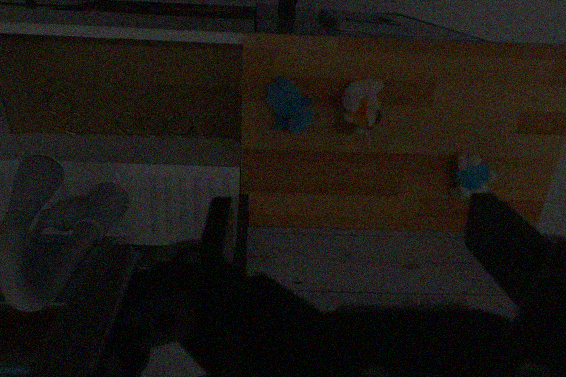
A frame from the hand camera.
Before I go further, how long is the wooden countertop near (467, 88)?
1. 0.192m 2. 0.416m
2.
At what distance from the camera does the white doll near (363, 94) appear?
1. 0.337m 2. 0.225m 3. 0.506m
3.
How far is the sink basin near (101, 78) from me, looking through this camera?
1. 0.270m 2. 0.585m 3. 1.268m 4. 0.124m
2.
